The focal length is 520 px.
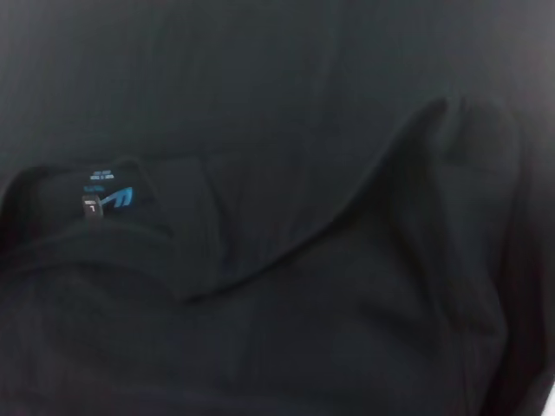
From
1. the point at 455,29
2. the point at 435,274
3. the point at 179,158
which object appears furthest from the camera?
the point at 179,158

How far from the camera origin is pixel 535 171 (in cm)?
22.4

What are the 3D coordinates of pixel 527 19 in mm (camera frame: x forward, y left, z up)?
(253, -117, 91)

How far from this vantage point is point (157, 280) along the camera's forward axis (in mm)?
298

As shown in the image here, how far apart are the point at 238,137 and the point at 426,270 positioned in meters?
0.14

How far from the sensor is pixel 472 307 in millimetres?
214

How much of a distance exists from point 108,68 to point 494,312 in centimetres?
33.0

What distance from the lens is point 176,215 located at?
31.1 cm

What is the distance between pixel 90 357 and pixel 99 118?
6.97 inches

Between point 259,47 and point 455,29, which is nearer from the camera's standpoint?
point 455,29

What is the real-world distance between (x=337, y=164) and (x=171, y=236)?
0.11 meters

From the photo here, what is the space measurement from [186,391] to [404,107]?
17.9cm

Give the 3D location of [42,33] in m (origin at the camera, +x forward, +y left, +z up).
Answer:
(0.478, 0.216, 0.159)

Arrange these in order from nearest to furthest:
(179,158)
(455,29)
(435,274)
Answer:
(435,274), (455,29), (179,158)

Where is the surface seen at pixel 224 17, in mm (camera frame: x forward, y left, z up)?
(365, 41, 132)

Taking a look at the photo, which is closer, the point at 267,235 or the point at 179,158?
the point at 267,235

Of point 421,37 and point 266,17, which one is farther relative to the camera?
point 266,17

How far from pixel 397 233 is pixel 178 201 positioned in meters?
0.14

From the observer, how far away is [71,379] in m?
0.30

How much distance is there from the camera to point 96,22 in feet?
1.45

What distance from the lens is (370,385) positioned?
0.726ft

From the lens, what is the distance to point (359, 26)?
0.30 metres

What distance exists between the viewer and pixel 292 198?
0.28m
